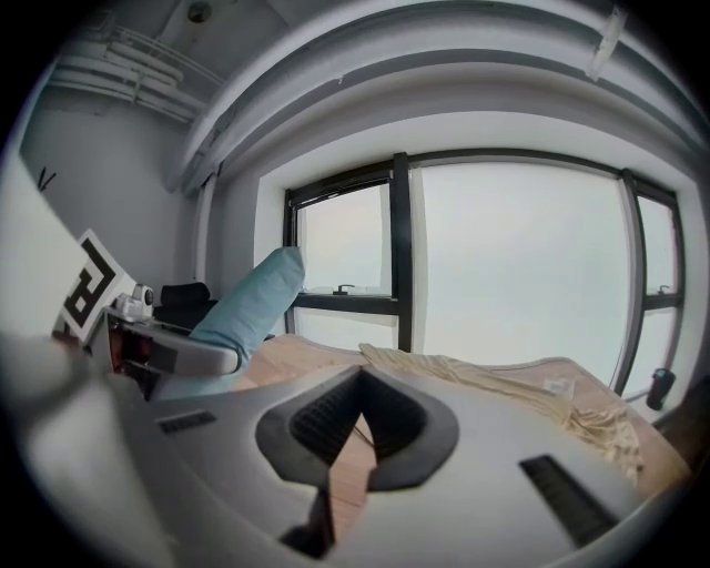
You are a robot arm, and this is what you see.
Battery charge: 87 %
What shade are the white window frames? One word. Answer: Dark
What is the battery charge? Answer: 87 %
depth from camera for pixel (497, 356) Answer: ~74.4 cm
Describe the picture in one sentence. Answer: A fisheye view over a grey and black gripper shows a wooden table with a crumpled beige cloth, a blue-green sleeve-like shape on the left, and large dark-framed windows behind.
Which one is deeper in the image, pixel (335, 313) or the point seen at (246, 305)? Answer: Pixel (335, 313)
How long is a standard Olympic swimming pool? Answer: 50 metres
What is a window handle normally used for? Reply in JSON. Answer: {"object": "window handle", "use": "opening and closing a window"}
